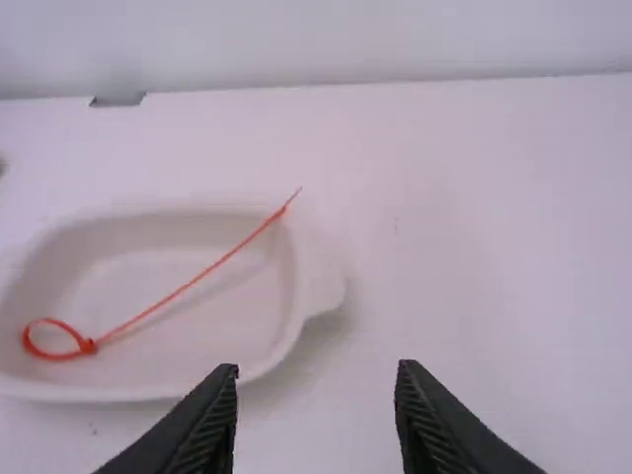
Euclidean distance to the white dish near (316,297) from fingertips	14.5 cm
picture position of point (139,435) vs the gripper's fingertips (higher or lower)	lower
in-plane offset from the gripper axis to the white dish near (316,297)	left by 0.2 cm, down by 6.3 cm
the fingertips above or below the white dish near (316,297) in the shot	below
